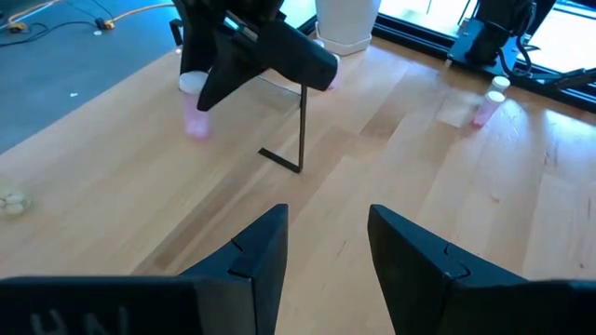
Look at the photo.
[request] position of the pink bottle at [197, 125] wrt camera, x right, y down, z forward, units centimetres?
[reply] (-10.2, -4.5, 29.9)
